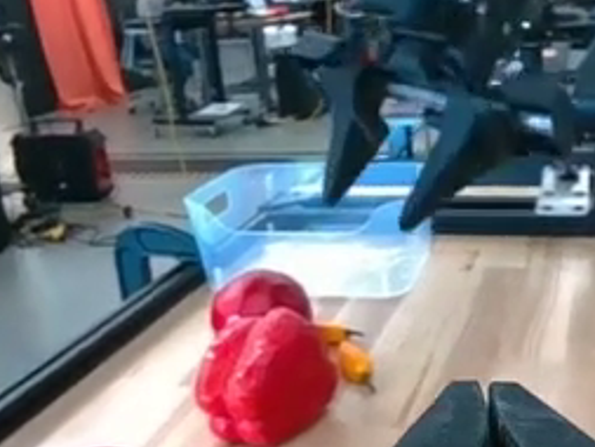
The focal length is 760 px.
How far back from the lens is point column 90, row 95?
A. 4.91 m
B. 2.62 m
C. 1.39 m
A
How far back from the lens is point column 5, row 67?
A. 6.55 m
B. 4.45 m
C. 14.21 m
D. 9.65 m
B
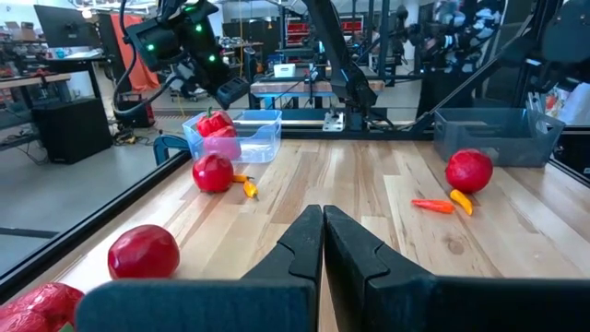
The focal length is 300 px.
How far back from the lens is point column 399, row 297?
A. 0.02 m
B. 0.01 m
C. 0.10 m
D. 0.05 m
D
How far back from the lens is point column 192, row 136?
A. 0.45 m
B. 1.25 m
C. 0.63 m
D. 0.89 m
C
